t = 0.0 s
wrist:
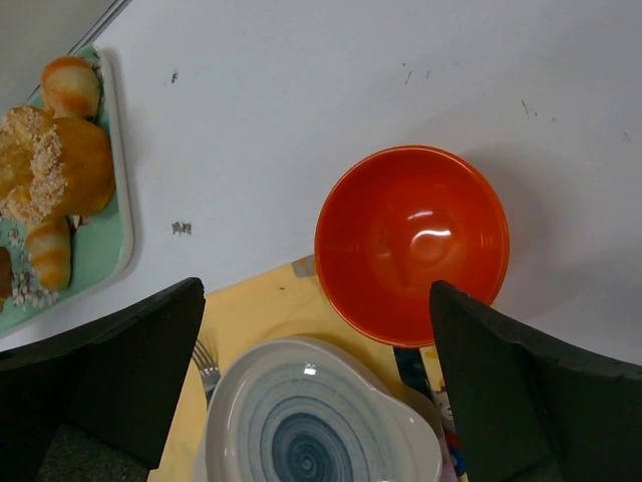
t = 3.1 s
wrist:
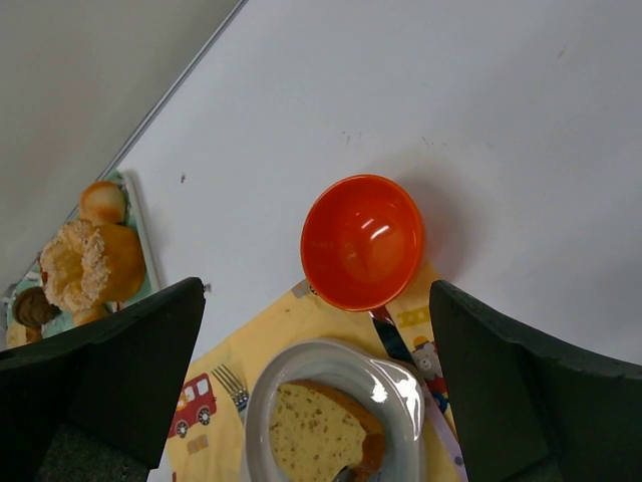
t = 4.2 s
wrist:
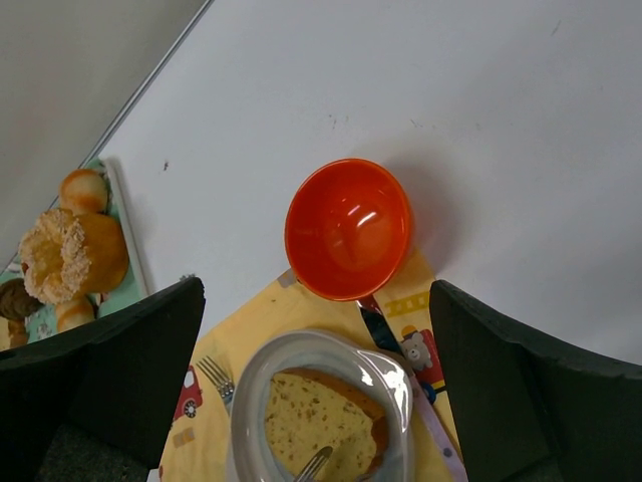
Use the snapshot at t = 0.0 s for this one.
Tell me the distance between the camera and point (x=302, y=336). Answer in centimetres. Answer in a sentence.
It's roughly 30.8 cm from the lens.

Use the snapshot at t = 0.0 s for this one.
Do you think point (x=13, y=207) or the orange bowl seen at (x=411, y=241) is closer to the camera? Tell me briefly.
Closer: the orange bowl seen at (x=411, y=241)

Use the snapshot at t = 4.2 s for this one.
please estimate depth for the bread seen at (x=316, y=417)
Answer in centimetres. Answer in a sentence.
It's 32.0 cm away.

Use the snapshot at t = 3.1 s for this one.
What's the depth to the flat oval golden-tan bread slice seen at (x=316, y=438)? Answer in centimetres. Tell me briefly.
33.4 cm.

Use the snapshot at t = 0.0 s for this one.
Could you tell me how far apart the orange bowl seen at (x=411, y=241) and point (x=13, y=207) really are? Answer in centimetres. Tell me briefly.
Roughly 41.5 cm.

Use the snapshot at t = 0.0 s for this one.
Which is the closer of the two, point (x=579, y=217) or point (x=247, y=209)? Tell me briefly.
Point (x=579, y=217), I think.

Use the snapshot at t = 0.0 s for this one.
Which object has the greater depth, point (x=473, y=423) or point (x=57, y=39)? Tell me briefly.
Point (x=57, y=39).

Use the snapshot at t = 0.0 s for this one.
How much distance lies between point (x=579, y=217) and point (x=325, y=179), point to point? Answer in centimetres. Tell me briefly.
About 17.5 cm apart.

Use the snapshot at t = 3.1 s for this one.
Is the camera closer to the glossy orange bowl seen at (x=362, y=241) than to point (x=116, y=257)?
Yes.

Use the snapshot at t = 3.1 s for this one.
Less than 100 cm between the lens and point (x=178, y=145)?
Yes.

